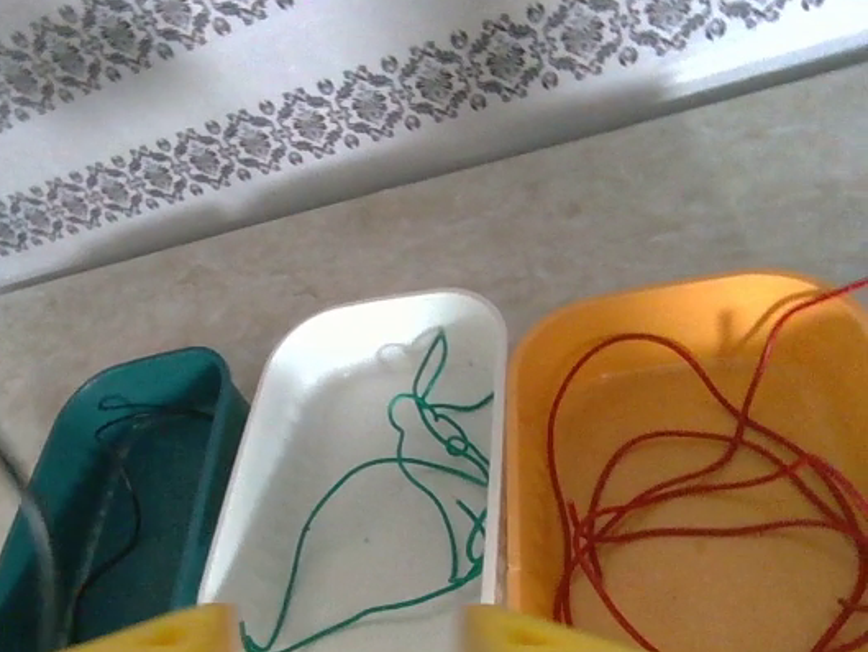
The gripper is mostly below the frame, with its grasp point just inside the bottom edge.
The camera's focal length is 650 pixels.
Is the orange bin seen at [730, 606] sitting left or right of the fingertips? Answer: Right
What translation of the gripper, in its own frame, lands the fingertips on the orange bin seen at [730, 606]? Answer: Right by 0.182 metres / down by 0.148 metres / forward by 0.157 metres
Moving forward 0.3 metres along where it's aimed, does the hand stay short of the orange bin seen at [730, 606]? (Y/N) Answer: N
